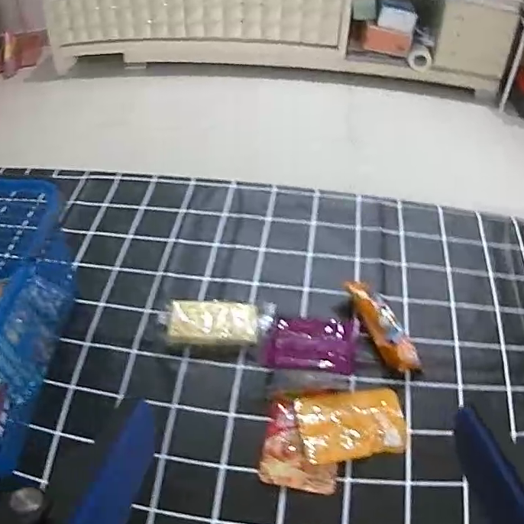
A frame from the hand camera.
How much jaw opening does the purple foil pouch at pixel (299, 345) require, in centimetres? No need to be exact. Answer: 5
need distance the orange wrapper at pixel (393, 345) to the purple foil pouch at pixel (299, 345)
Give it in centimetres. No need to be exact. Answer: 9
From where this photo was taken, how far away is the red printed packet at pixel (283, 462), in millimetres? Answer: 354
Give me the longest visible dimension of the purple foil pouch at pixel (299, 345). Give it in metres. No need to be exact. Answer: 0.07
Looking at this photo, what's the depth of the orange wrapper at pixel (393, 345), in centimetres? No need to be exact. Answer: 41
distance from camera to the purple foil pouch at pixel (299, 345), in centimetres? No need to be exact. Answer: 39
